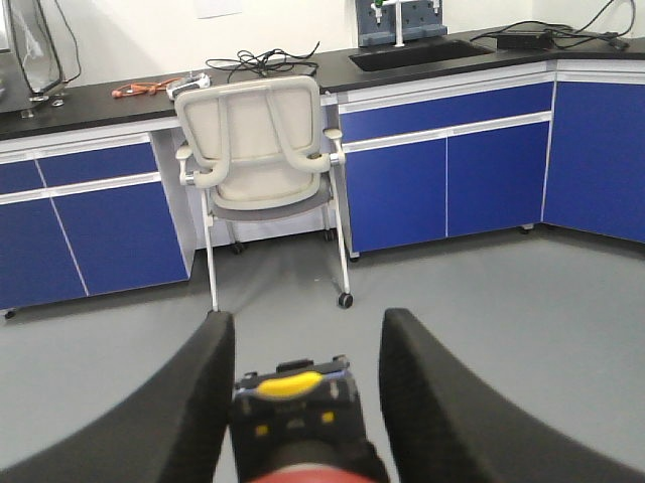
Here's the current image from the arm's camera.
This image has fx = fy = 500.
How distant is point <56, 424> from point <127, 46>?
[1] 10.0 feet
[2] 5.2 feet
[3] 19.2 feet
Answer:
2
Need the closer of point <36, 398> and point <127, 46> to the camera.
[1] point <36, 398>
[2] point <127, 46>
Answer:
1
Find the distance between point <562, 424> and point <568, 52>.
[1] 1.0 feet
[2] 2.0 feet
[3] 4.0 feet
[4] 0.5 feet
Answer:
3
what depth is point <56, 424> at
[1] 4.9 feet
[2] 2.3 feet
[3] 10.7 feet
Answer:
1
So which is further, point <562, 424> or point <568, 52>?
[1] point <568, 52>
[2] point <562, 424>
Answer:
1
Where along the depth axis is point <29, 390>, counting from the camera?
[1] 10.1 feet
[2] 2.9 feet
[3] 1.5 feet
[4] 5.4 feet
Answer:
4
Point <366, 317> closer than 4 feet to the lens?
[1] No
[2] Yes
Answer:
1
How far from point <29, 390> is point <36, 398>?
[1] 0.2 feet
[2] 0.3 feet
Answer:
1
